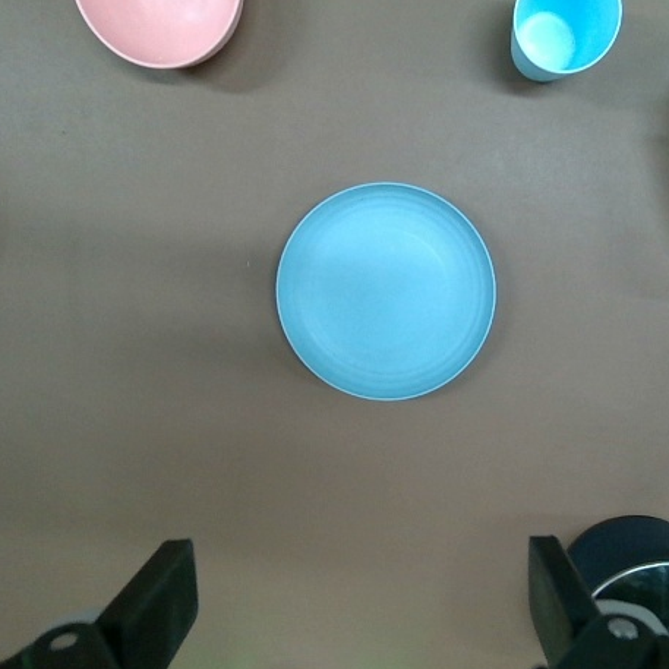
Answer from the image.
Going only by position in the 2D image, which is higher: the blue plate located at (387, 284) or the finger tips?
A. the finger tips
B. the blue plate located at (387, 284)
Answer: B. the blue plate located at (387, 284)
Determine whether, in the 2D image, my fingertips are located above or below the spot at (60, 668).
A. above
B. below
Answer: A. above
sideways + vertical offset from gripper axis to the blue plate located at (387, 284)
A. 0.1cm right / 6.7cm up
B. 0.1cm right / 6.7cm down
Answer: A. 0.1cm right / 6.7cm up
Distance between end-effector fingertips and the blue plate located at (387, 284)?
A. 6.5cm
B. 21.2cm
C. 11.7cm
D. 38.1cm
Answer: D. 38.1cm
